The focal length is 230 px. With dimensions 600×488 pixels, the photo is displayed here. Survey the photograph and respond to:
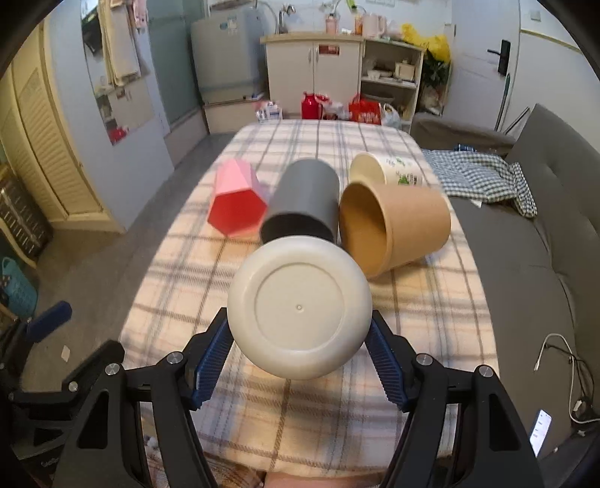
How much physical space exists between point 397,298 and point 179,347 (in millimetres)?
210

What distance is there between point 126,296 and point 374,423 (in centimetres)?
102.0

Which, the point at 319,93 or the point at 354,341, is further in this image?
the point at 319,93

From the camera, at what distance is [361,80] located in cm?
141.6

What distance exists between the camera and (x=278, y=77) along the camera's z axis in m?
1.397

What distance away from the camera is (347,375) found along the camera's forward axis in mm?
165

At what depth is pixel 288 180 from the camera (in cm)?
22.1

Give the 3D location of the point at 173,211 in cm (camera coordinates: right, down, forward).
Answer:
(-67.3, -21.4, 108.8)

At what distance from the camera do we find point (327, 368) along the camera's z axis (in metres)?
0.086

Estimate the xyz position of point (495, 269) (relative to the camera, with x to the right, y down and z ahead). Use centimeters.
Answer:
(50.8, 4.6, 44.1)

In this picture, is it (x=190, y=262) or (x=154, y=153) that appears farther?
(x=154, y=153)

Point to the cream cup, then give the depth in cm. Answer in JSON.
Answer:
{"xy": [299, 307], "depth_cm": 9.5}

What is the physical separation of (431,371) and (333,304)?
0.049 m

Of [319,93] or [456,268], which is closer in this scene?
[456,268]

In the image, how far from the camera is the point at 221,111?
1.565m

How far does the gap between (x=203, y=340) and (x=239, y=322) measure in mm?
17

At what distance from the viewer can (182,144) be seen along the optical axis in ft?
4.654

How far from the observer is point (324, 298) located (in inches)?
3.78
